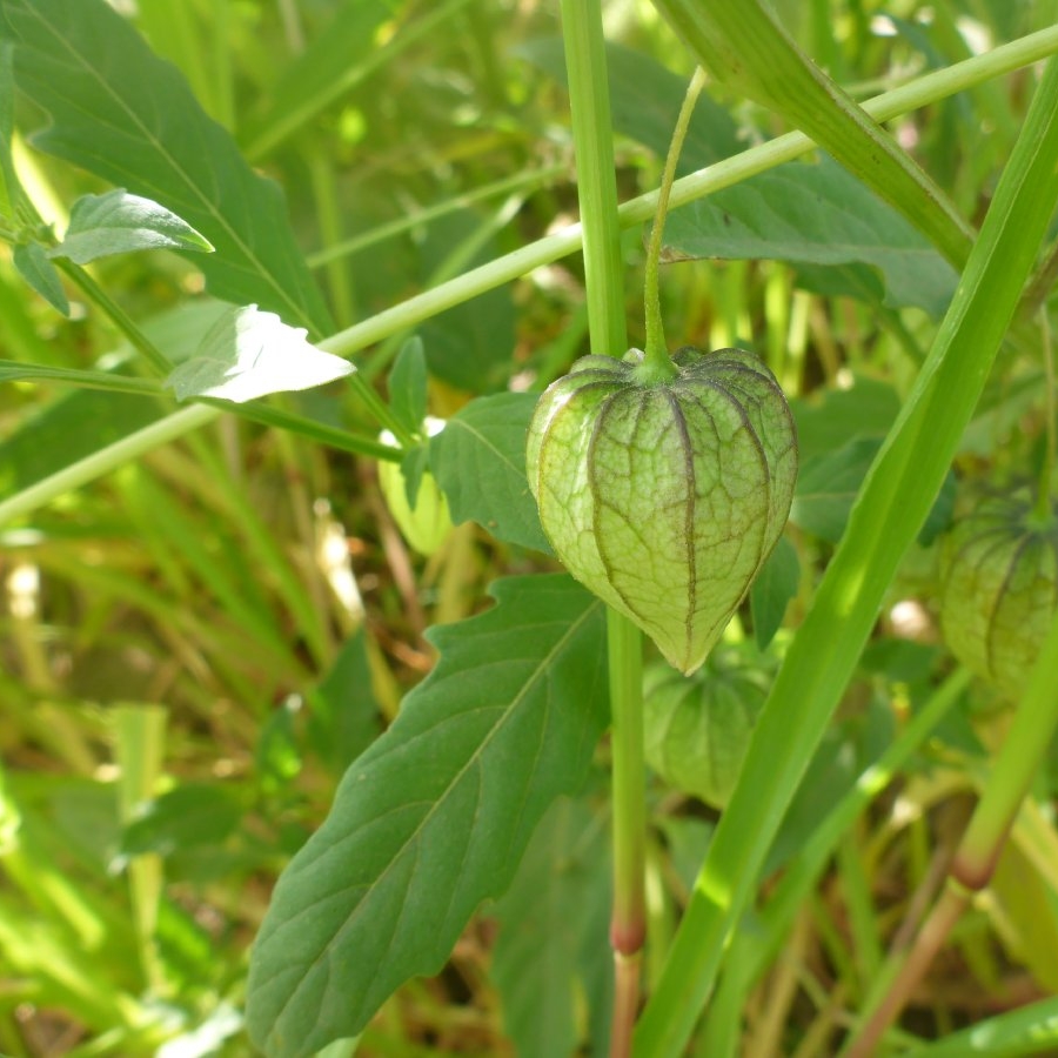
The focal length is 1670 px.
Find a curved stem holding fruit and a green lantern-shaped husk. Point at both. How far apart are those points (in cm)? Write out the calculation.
Curved stem holding fruit: pixel (656, 245), depth ≈ 15.1 cm
Green lantern-shaped husk: pixel (664, 487), depth ≈ 14.8 cm
Difference in the image plane ≈ 2.2 cm
Depth difference = 15.1 - 14.8 = 0.3 cm
Total distance = √(difference in the image plane² + depth difference²) = √(2.2² + 0.3²) = 2.2 cm
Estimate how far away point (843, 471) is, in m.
0.20
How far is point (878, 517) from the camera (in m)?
0.17
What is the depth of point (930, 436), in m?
0.17
